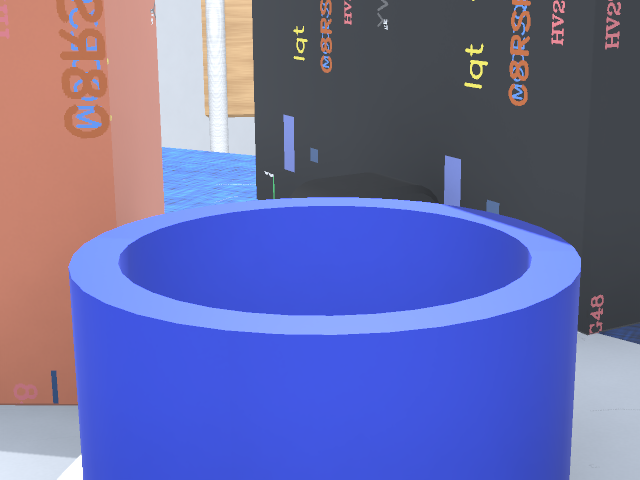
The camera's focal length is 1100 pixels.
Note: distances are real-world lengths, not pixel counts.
the spot at pixel (x=13, y=173)–the spot at pixel (x=68, y=384) distance: 2 inches
the spot at pixel (x=68, y=384) compared to the spot at pixel (x=139, y=395), nearer: the spot at pixel (x=139, y=395)
estimated depth of the spot at pixel (x=574, y=216): 12 inches
